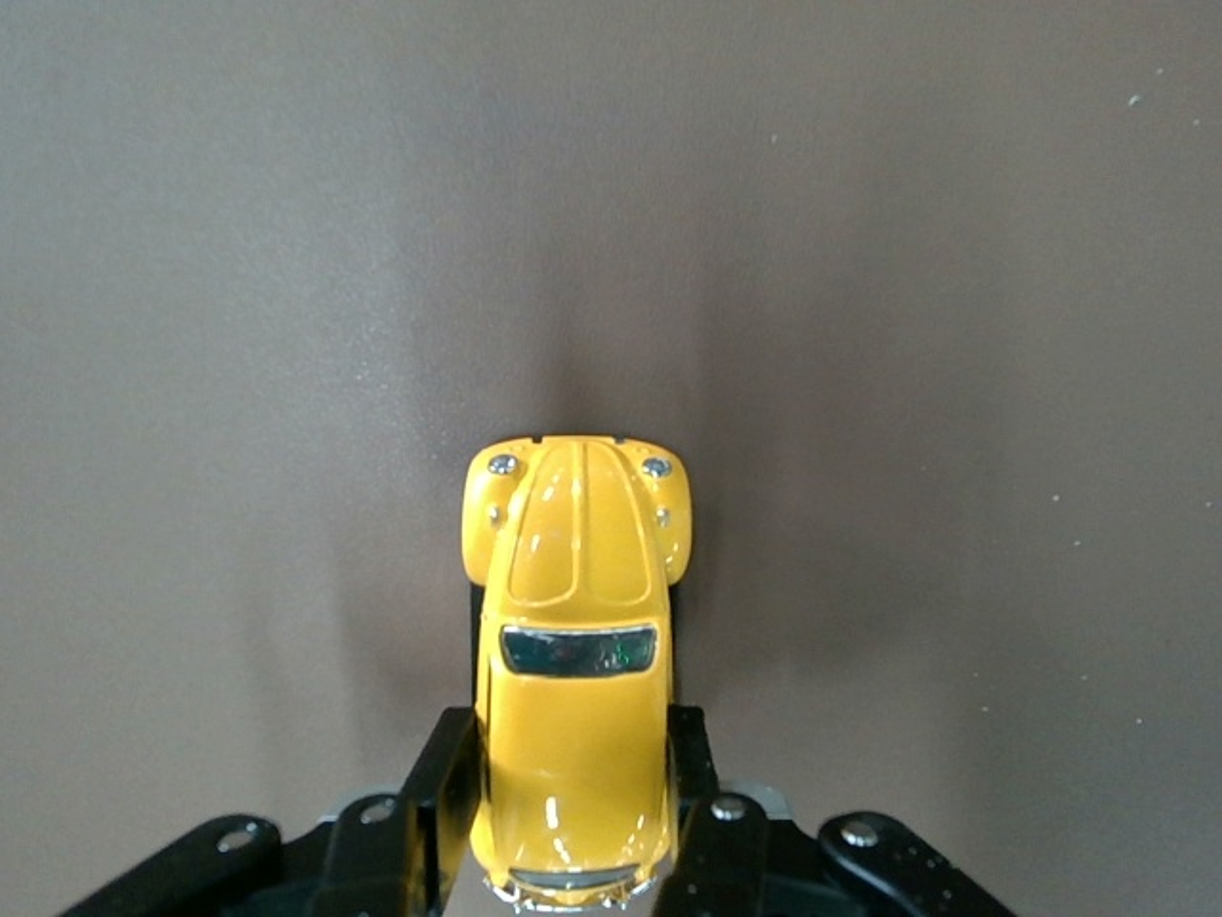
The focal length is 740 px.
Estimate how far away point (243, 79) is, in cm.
14.6
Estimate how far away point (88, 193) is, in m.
0.146
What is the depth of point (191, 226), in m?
0.149
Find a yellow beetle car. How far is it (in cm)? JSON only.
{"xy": [575, 520], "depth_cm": 14.1}
